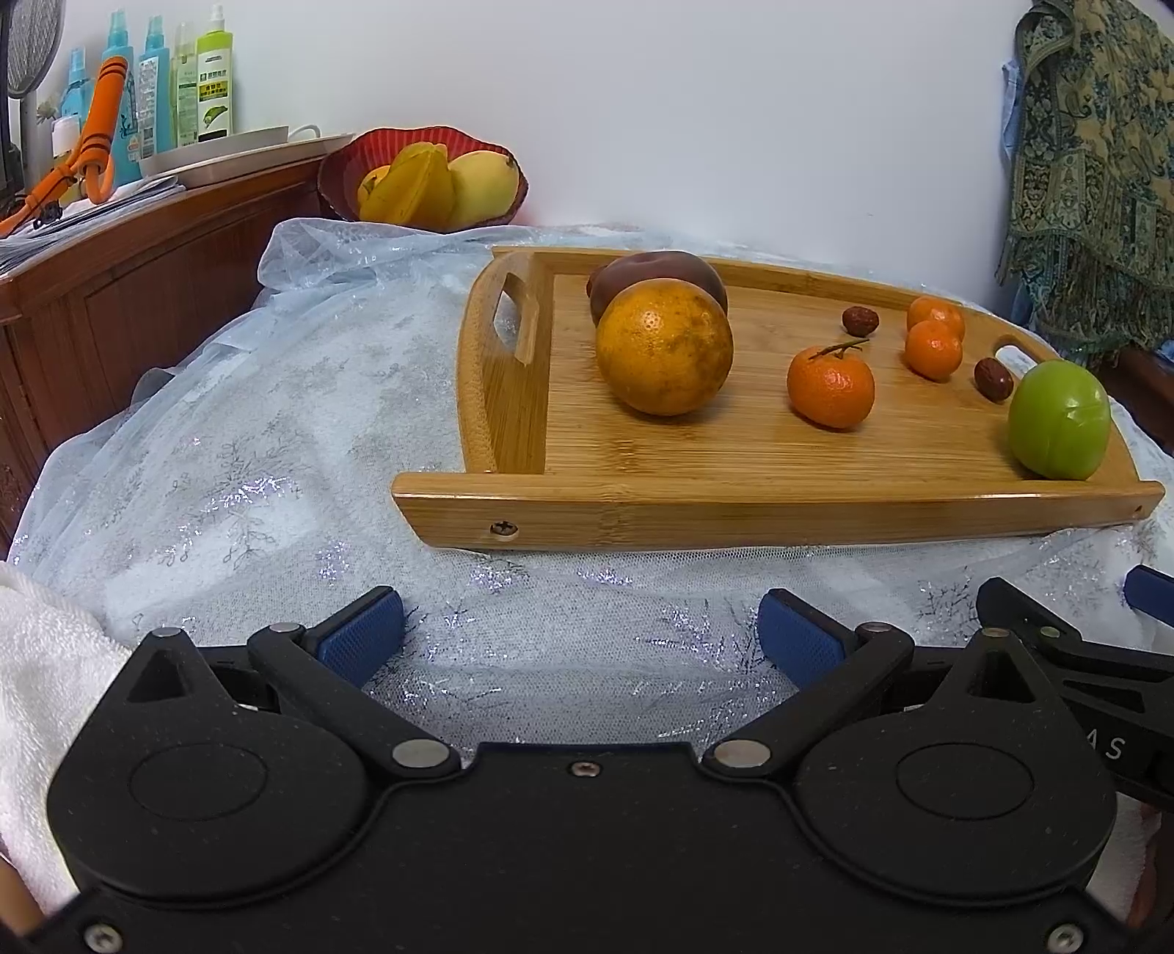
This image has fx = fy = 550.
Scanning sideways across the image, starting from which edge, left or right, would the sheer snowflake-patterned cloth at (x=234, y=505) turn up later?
Right
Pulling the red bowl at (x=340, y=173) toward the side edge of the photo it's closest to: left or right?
Left
